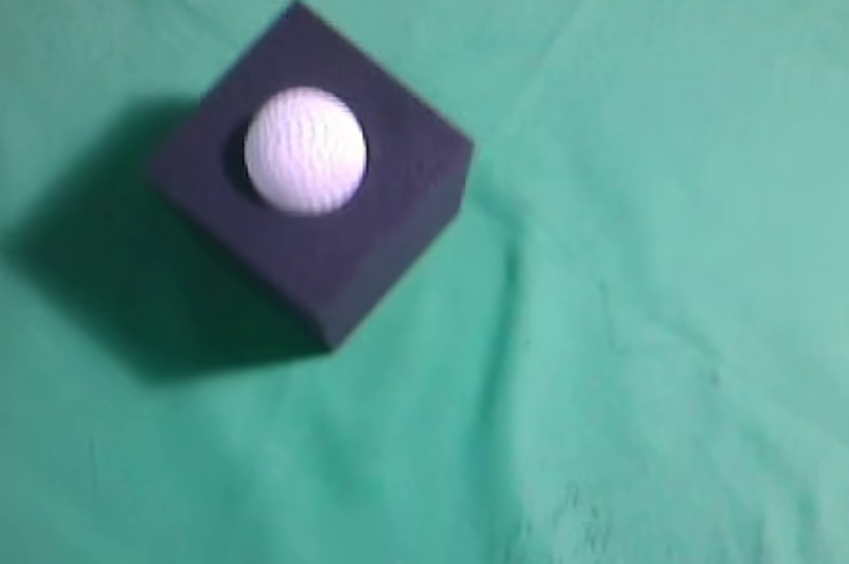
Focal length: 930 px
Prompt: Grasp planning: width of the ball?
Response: 3.9 centimeters

